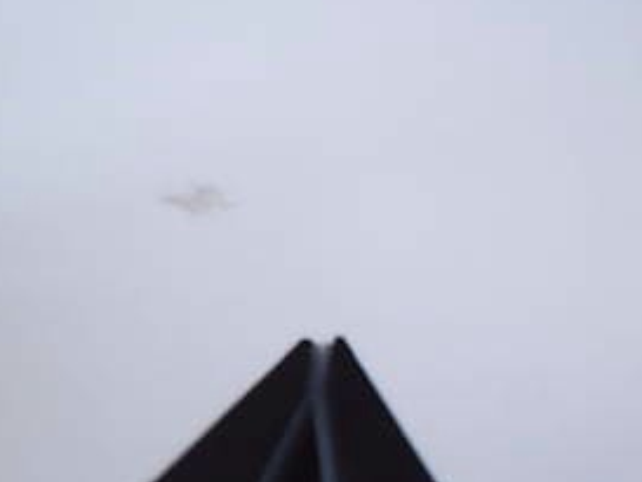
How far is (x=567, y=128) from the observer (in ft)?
1.120

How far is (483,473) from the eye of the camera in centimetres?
28.4

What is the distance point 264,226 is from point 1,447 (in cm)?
9.9

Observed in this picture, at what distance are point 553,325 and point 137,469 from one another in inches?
4.85

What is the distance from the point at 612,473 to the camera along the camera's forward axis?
0.924 feet

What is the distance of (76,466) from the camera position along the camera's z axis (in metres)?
0.298

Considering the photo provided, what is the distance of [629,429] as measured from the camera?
0.289m

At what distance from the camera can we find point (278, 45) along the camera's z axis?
0.386m

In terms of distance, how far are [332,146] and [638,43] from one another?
114 mm

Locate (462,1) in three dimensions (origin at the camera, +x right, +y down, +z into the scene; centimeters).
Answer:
(5.3, -9.0, 39.2)

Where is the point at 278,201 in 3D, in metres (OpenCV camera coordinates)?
(-0.013, -0.013, 0.341)

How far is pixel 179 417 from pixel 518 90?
15.4cm

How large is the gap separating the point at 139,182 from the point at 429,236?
0.097 metres

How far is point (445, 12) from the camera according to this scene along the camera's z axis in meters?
0.388

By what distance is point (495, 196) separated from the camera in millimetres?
327

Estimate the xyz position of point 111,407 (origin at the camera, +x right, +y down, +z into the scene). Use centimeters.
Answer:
(-5.9, 4.7, 30.7)

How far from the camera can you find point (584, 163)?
332 mm
